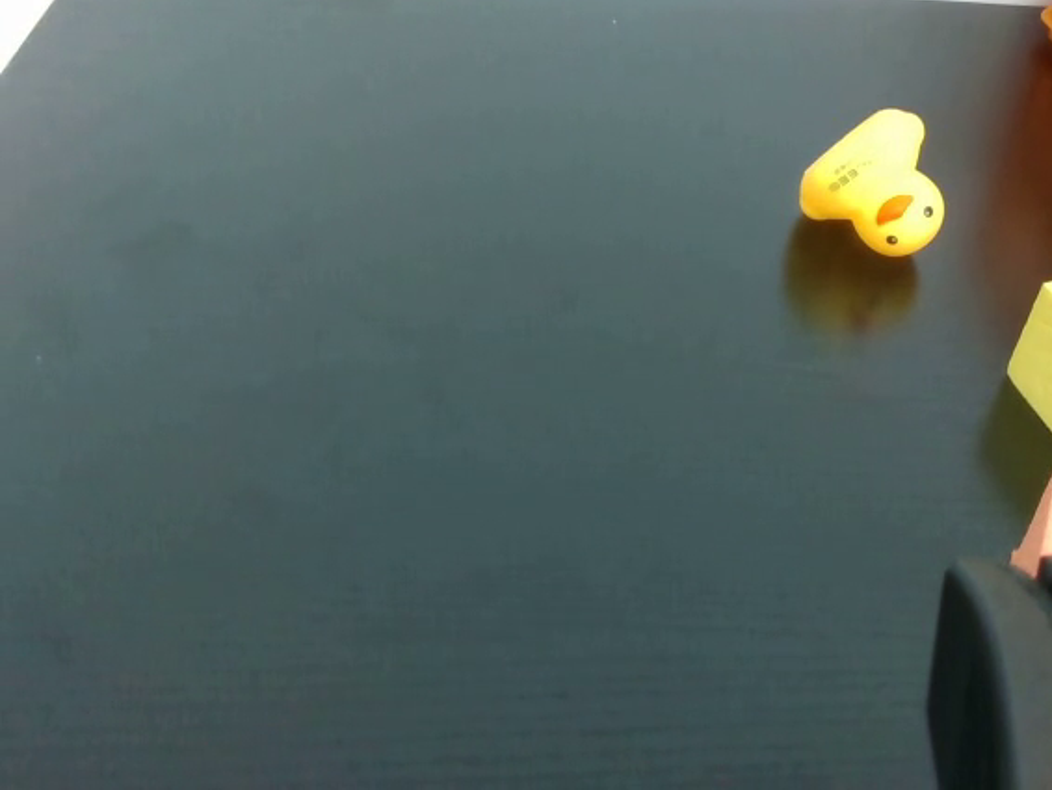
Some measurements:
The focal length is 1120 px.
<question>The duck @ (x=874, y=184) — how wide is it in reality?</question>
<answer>4.3 cm</answer>
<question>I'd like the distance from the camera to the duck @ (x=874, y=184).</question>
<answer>37.8 cm</answer>
